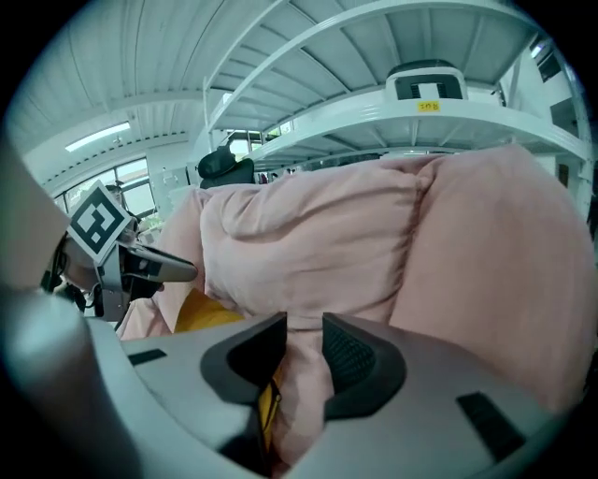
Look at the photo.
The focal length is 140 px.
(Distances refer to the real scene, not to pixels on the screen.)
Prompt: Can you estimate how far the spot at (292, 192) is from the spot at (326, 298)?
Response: 4.2 in

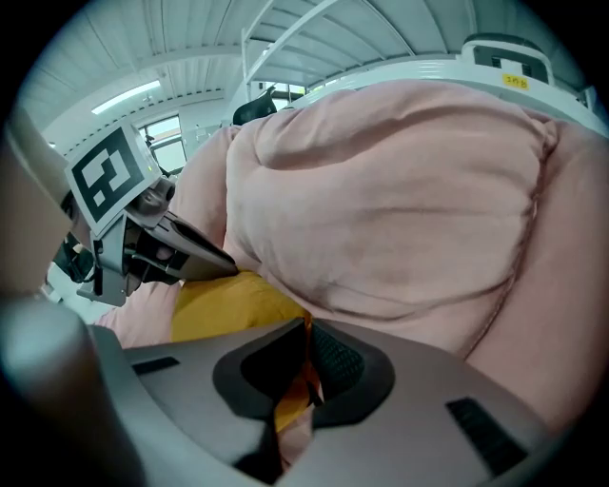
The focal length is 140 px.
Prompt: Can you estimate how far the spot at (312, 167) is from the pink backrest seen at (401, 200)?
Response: 2.4 in

